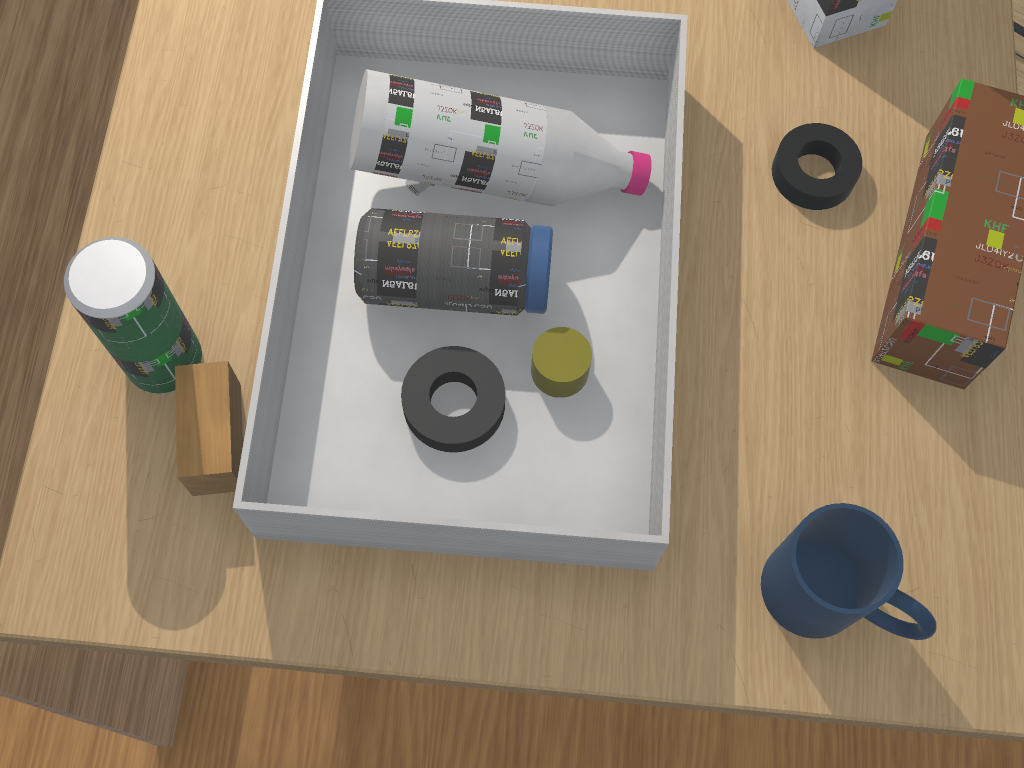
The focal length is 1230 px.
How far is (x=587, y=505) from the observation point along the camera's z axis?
2.655 feet

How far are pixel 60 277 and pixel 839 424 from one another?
2.220 ft

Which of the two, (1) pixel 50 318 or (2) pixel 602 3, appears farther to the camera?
(1) pixel 50 318

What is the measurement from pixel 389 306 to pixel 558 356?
0.425ft

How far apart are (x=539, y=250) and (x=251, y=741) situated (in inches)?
40.29

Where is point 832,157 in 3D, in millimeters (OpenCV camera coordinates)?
(235, -166, 902)

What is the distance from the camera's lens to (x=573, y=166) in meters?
0.83

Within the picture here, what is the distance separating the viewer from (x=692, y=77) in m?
0.93

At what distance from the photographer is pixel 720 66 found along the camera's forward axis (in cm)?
93.7

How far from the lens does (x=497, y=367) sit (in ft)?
2.77

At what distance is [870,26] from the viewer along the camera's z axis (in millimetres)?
945

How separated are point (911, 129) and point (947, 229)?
0.15 meters

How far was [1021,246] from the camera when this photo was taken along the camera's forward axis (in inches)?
31.54

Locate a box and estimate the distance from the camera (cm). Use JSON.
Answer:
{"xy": [960, 242], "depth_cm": 80.1}

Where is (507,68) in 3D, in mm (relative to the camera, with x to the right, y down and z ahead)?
(-3, -239, 930)

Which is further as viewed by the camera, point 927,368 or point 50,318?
point 50,318

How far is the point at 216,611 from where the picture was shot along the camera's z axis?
784mm

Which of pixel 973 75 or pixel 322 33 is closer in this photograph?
pixel 322 33
